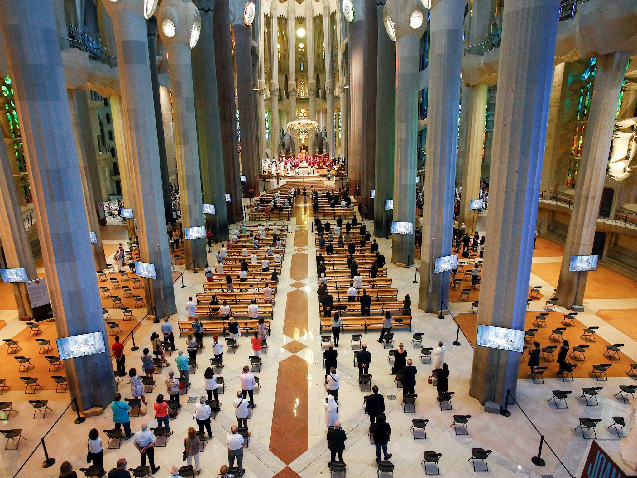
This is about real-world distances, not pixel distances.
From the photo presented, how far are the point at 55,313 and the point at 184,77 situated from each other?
15.0 meters

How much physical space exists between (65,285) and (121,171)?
18443 mm

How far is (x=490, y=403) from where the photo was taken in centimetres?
1052

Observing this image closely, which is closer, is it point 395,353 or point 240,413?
point 240,413

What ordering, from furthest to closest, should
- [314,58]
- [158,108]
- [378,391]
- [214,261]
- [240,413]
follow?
[314,58]
[158,108]
[214,261]
[378,391]
[240,413]

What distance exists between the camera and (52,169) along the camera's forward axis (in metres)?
9.17

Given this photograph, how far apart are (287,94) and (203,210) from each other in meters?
50.2

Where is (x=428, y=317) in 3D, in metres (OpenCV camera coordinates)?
(4.41, 3.18, 15.68)

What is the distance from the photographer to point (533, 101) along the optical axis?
8.93 meters

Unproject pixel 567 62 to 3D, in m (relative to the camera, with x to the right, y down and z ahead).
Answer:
(15.39, -10.95, 24.38)

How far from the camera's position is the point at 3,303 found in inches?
706

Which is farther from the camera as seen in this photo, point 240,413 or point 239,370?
point 239,370

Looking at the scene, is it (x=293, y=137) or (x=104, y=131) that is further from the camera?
(x=293, y=137)

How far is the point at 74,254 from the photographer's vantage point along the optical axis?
32.0 feet

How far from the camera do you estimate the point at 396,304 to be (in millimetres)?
15498

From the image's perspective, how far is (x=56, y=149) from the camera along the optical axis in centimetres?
916

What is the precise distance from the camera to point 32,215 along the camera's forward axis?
25.0 metres

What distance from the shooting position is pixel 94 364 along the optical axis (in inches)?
409

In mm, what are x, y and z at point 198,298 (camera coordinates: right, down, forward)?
(-5298, 2611, 16665)

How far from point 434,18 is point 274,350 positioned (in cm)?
1356

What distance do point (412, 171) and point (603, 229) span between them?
10894mm

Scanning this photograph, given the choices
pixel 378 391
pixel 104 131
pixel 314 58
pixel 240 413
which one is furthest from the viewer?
pixel 314 58

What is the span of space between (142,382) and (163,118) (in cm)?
3440
